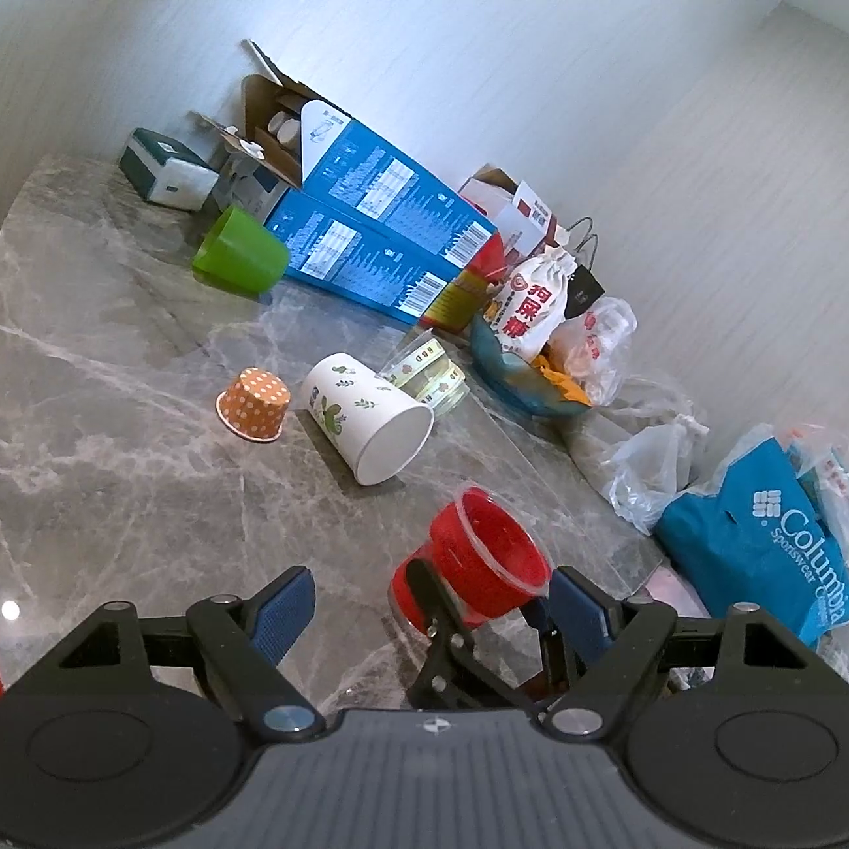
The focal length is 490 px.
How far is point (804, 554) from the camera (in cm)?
56.7
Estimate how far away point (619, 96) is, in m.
0.838
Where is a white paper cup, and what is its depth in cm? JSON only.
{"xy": [375, 426], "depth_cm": 30.3}
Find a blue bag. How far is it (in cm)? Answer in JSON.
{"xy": [756, 543], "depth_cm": 62.7}
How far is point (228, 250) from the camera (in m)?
0.390
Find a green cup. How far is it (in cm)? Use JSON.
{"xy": [241, 257], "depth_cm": 40.3}
